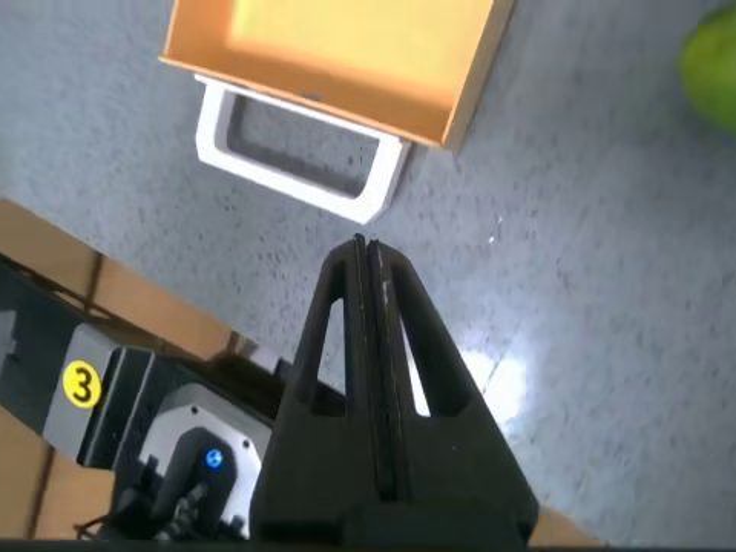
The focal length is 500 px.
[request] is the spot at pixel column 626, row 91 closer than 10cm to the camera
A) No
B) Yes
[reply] A
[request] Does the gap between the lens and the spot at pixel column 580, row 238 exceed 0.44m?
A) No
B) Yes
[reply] A
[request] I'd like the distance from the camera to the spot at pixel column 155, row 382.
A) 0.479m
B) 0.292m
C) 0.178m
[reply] A
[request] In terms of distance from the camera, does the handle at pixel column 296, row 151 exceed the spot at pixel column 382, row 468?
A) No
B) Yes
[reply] B
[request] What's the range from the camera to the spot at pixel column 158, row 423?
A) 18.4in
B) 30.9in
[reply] A
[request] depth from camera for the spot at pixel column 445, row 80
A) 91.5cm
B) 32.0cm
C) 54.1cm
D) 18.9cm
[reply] B
